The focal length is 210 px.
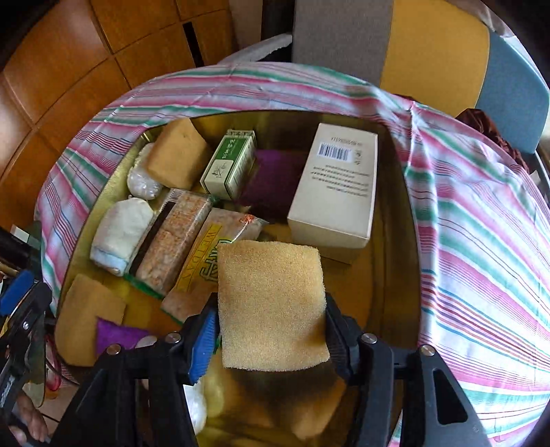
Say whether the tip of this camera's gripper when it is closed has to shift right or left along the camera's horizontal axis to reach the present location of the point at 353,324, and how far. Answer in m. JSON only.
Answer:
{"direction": "right", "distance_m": 0.037}

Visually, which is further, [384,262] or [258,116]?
[258,116]

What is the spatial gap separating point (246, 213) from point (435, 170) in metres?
0.23

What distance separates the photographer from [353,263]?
0.15m

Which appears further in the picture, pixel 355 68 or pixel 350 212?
pixel 355 68

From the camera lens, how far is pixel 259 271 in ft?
0.34

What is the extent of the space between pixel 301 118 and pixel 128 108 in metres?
0.49

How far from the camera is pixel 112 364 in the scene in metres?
0.05

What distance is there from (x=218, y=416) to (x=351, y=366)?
12.8 cm

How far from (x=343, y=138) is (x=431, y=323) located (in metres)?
0.16

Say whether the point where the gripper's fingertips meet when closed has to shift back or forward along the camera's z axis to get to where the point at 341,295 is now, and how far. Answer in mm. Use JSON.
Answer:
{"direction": "forward", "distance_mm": 20}

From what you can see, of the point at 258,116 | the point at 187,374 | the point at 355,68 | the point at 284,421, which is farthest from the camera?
the point at 355,68

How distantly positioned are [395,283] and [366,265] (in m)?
0.03

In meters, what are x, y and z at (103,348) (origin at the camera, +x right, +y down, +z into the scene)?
(-0.125, 0.081, 0.105)

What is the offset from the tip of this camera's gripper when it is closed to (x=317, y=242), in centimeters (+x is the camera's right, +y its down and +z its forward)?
(2.9, -3.5, 0.5)

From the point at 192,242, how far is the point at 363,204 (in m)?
0.13

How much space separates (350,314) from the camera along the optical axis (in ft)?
0.47

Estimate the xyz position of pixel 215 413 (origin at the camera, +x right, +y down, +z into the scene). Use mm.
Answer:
(-44, 137, 120)

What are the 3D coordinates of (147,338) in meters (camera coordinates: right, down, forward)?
(-0.080, 0.064, 0.110)

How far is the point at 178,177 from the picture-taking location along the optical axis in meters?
0.19

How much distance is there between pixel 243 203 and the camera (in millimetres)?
176

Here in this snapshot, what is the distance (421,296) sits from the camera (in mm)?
90

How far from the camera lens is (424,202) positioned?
16.0cm

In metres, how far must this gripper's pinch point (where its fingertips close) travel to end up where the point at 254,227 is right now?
0.05

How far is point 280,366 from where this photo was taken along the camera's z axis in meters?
0.09

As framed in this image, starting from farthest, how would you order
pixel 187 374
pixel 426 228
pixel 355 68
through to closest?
pixel 355 68 → pixel 426 228 → pixel 187 374

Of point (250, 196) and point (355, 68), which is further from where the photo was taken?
point (355, 68)
